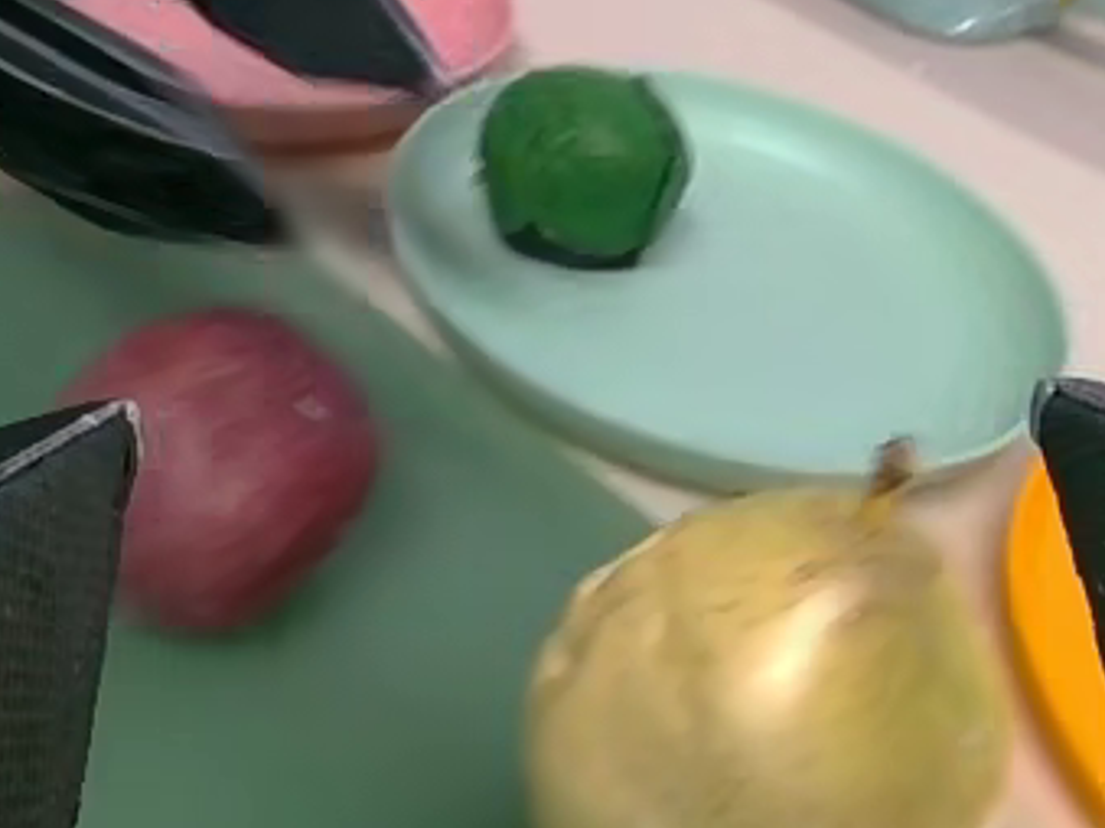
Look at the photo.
**With y measured downward from the top of the image, whose center has the lower y number, the bumpy dark green ball at <585, 154> or the pale yellow pear at <774, 725>?**
the bumpy dark green ball

**If the photo were a map with north at the top, would the pale yellow pear at <774, 725> be north of the bumpy dark green ball at <585, 154>?**
no

